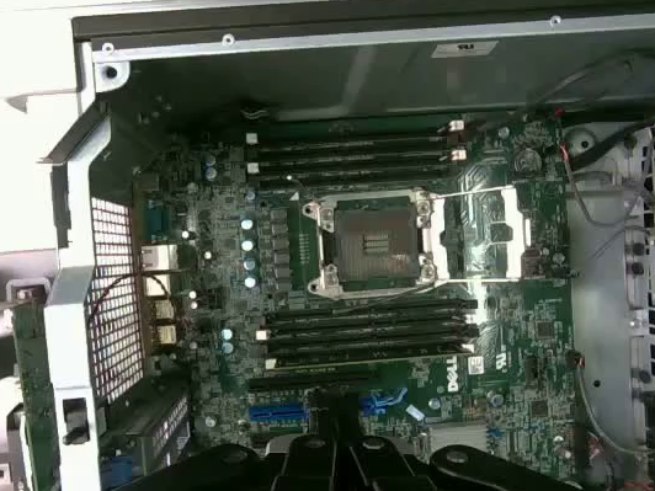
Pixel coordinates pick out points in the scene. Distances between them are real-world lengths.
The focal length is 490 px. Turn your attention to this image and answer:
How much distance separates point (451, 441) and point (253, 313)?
0.169 m

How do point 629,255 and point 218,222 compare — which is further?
point 629,255

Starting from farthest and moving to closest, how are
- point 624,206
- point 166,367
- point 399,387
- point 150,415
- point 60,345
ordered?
point 624,206 → point 399,387 → point 166,367 → point 150,415 → point 60,345

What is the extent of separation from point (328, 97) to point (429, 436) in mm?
247

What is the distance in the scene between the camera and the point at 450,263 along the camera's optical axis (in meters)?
0.347

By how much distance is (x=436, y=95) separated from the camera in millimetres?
320

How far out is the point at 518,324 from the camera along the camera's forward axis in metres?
0.358

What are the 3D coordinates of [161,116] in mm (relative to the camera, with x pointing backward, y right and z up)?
(-294, -101, 79)

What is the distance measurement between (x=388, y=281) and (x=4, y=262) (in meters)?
0.287

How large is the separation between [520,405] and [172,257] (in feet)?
0.887

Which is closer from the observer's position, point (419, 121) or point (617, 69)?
point (617, 69)

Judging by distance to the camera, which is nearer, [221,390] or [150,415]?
[150,415]

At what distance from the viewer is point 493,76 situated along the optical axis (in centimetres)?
29.2

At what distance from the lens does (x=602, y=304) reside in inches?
14.87

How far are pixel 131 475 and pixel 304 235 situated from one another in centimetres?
18.8

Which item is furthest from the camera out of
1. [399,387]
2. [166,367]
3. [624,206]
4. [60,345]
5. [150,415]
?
[624,206]

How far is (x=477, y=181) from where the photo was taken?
0.357 meters

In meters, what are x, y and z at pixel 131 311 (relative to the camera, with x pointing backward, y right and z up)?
(-0.291, -0.121, -0.041)

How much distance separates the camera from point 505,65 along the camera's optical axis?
0.901ft

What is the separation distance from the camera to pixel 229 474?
0.303 ft

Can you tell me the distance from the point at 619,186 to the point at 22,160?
454mm

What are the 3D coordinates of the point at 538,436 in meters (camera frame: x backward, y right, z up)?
(-0.357, 0.156, -0.141)

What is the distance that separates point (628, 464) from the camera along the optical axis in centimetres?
35.9
